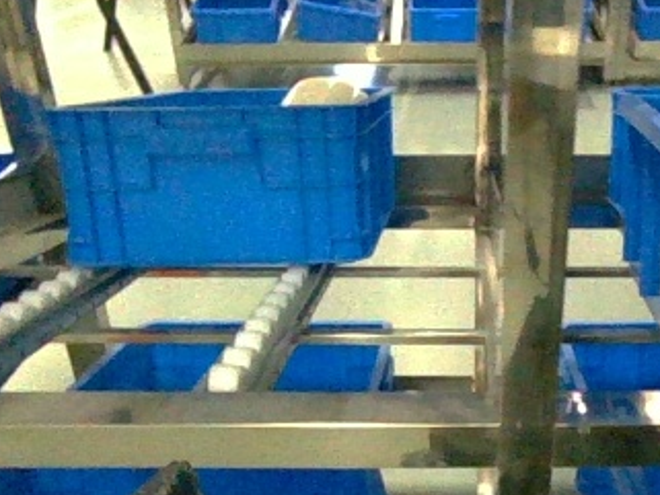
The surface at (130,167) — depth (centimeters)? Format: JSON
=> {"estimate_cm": 87.3}
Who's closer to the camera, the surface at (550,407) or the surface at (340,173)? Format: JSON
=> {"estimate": "surface at (550,407)"}
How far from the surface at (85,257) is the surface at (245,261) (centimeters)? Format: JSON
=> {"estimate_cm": 15.9}
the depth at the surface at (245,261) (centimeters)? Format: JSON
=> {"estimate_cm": 89.2}
